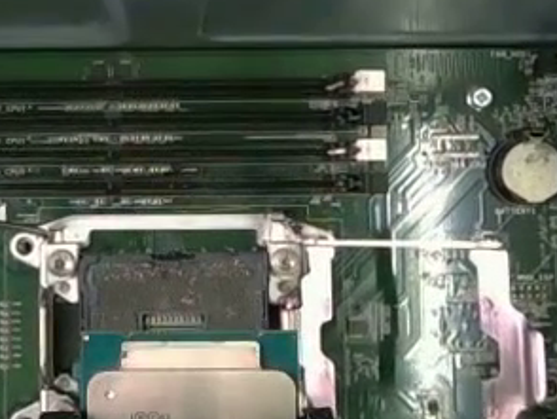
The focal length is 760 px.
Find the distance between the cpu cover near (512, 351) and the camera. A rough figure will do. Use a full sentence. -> The distance between the lens and the cpu cover near (512, 351) is 21 cm.
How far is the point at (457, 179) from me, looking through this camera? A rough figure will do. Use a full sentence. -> The picture puts the point at (457, 179) at a depth of 25 cm.
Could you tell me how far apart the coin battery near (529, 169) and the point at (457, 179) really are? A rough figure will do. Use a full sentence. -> The 3D distance between the coin battery near (529, 169) and the point at (457, 179) comes to 2 cm.
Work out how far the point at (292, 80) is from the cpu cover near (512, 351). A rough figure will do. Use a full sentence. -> The estimated distance from the cpu cover near (512, 351) to the point at (292, 80) is 10 cm.
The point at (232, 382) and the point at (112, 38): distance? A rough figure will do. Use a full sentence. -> The point at (112, 38) lies at a distance from the point at (232, 382) of about 12 cm.
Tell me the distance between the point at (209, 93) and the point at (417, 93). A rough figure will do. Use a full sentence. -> distance from the point at (209, 93) to the point at (417, 93) is roughly 7 cm
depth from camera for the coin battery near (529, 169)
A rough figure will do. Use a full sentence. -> The coin battery near (529, 169) sits 25 cm from the camera.
